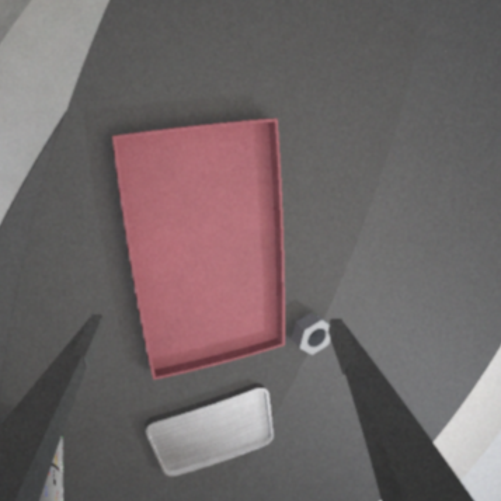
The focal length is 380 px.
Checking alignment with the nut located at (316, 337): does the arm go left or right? right
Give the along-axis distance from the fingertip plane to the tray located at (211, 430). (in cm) 16.2 centimeters
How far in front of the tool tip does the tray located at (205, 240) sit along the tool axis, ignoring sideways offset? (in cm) 19.0 centimeters
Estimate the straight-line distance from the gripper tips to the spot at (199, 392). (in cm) 28.5 centimeters
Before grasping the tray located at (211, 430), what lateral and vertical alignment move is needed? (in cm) left: 0.3 centimeters; down: 29.2 centimeters
